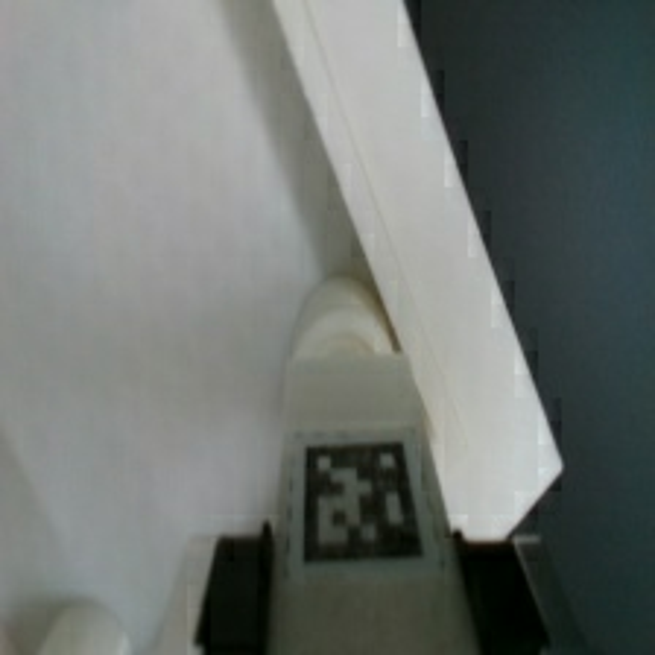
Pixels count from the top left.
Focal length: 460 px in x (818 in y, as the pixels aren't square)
1. Estimate the camera's range to pixel (393, 109).
11.9 centimetres
2. Please give distance of pixel (516, 481) from pixel (165, 448).
11.3 centimetres
3. i need the depth for pixel (21, 296)
15.1 centimetres
4. So how far away from us is pixel (89, 95) in this picture?
14.3 centimetres
5. Please tell me the depth of pixel (554, 463) as seen from the camera.
13.3 centimetres
6. Pixel (554, 463) to pixel (481, 118), how far?
6.4 centimetres
7. Now find how far pixel (393, 109) is from pixel (89, 95).
9.4 centimetres
8. I'm checking: pixel (516, 481) further than 30 centimetres from the camera? Write 1 for yes and 0 for no.
0
